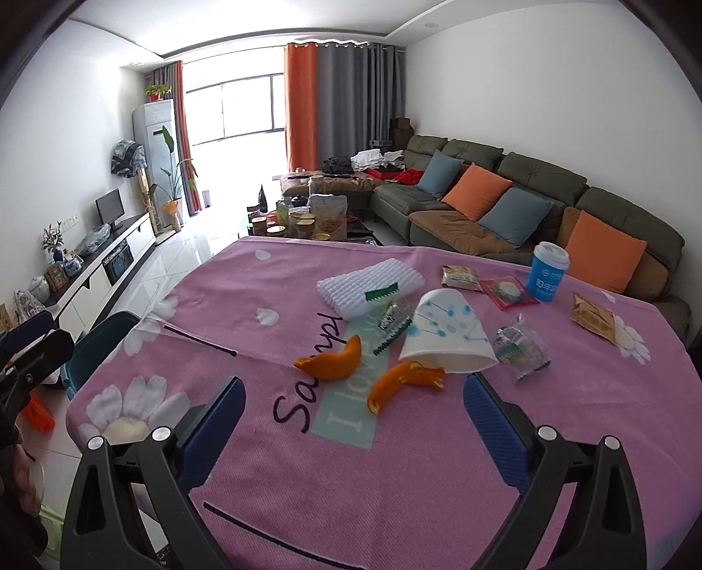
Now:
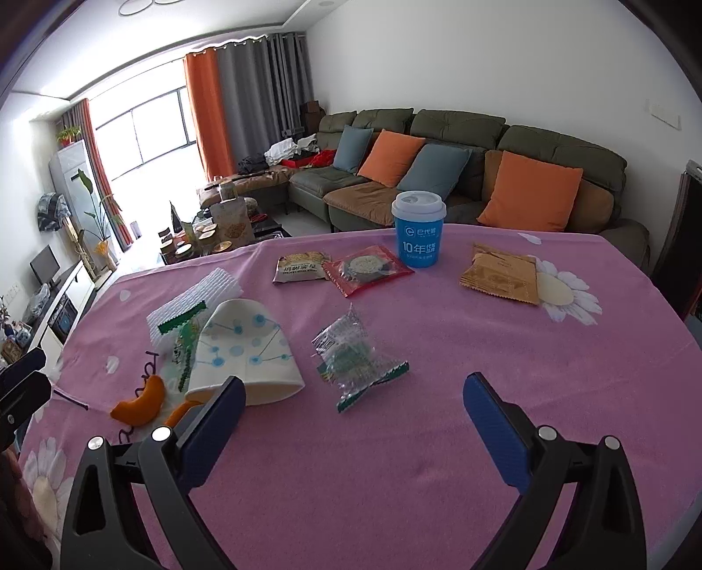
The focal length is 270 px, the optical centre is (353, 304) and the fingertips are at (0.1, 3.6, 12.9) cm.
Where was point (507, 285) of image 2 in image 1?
[598, 326]
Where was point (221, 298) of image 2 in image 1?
[411, 285]
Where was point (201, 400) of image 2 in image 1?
[423, 362]
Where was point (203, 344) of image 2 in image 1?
[422, 318]
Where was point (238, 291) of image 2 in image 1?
[422, 283]
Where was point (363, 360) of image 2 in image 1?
[527, 354]
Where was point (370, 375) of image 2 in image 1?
[537, 363]
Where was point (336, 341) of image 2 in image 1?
[522, 335]
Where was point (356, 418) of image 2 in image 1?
[524, 390]
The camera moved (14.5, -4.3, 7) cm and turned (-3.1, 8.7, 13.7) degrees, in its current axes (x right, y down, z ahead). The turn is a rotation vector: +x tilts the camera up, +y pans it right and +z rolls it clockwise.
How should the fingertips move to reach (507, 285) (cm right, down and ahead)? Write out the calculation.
In image 1: (598, 326)
Lens distortion: too large to triangulate
Depth by eye ~ 24.7 cm
Right of the camera ~ 16.0 cm
Down from the camera ~ -2.0 cm
Offset = (right, down, depth) - fingertips = (16.0, -2.0, 24.7) - (0.1, 3.6, 12.9) = (15.9, -5.6, 11.8) cm
Would closing now pinch that exact spot? no
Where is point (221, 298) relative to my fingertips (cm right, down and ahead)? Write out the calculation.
In image 1: (411, 285)
Lens distortion: too large to triangulate
Depth by eye ~ 25.4 cm
Right of the camera ~ -13.5 cm
Down from the camera ~ -0.6 cm
Offset = (right, down, depth) - fingertips = (-13.5, -0.6, 25.4) - (0.1, 3.6, 12.9) = (-13.6, -4.2, 12.5) cm
Would closing now pinch that exact spot? no
